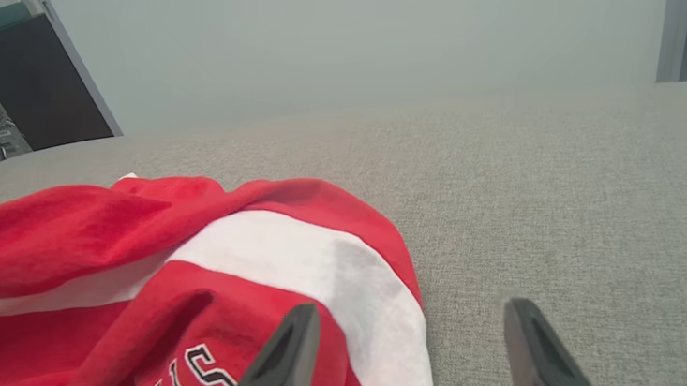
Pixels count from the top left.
Seen from the camera, the point at (x=367, y=88) lies at a depth of 78 centimetres.
The direct distance between the point at (x=166, y=86) and the point at (x=367, y=88) works out to 37 centimetres.
Measured from the camera, the point at (x=568, y=113) is 34 centimetres away.
As for the point at (x=12, y=196) and the point at (x=532, y=135), the farther away is the point at (x=12, y=196).
The distance from the point at (x=19, y=75) to the point at (x=12, y=196) is 134 centimetres.
From where the picture was taken, the point at (x=19, y=75) is about 157 centimetres away.
